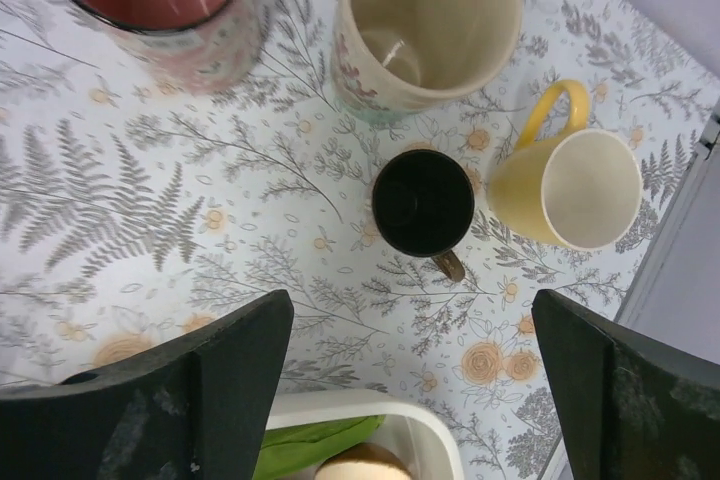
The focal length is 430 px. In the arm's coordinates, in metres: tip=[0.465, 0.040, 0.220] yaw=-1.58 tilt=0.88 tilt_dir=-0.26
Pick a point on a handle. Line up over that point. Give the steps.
Handle: at (446, 260)
Where the gripper would land: (340, 260)
Gap right in the picture: about 0.061 m
Gap up in the picture: about 0.004 m
Picture right, in the arm's axes = (cos(yaw), sin(yaw)) = (cos(-1.58), sin(-1.58)) = (-0.009, -1.000)
Picture up, in the arm's axes = (-sin(yaw), cos(yaw)) = (1.000, -0.009)
Move = gap right * picture right + gap up * picture up = 0.061 * (-0.009, -1.000) + 0.004 * (1.000, -0.009) = (0.003, -0.061) m
New position = tip + move = (0.465, 0.040) + (0.003, -0.061) = (0.468, -0.021) m
Length of the move = sqrt(0.003^2 + (-0.061)^2) = 0.061 m
Lined up to begin with (within 0.02 m)? 0.061 >= 0.02, so no
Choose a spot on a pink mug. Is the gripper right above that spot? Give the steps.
Pink mug: at (193, 40)
Where the gripper would land: (340, 260)
Gap right in the picture: about -0.084 m
Gap up in the picture: about 0.115 m
Picture right, in the arm's axes = (cos(yaw), sin(yaw)) = (cos(-1.58), sin(-1.58)) = (-0.009, -1.000)
Picture up, in the arm's axes = (-sin(yaw), cos(yaw)) = (1.000, -0.009)
Move = gap right * picture right + gap up * picture up = -0.084 * (-0.009, -1.000) + 0.115 * (1.000, -0.009) = (0.116, 0.083) m
New position = tip + move = (0.465, 0.040) + (0.116, 0.083) = (0.581, 0.123) m
Length of the move = sqrt(0.116^2 + 0.083^2) = 0.143 m
Lined up (within 0.02 m)? 0.143 >= 0.02, so no
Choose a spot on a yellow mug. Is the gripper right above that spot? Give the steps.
Yellow mug: at (564, 194)
Where the gripper would land: (340, 260)
Gap right in the picture: about 0.179 m
Gap up in the picture: about 0.053 m
Picture right, in the arm's axes = (cos(yaw), sin(yaw)) = (cos(-1.58), sin(-1.58)) = (-0.009, -1.000)
Picture up, in the arm's axes = (-sin(yaw), cos(yaw)) = (1.000, -0.009)
Move = gap right * picture right + gap up * picture up = 0.179 * (-0.009, -1.000) + 0.053 * (1.000, -0.009) = (0.051, -0.179) m
New position = tip + move = (0.465, 0.040) + (0.051, -0.179) = (0.516, -0.139) m
Length of the move = sqrt(0.051^2 + (-0.179)^2) = 0.186 m
Lined up (within 0.02 m)? 0.186 >= 0.02, so no
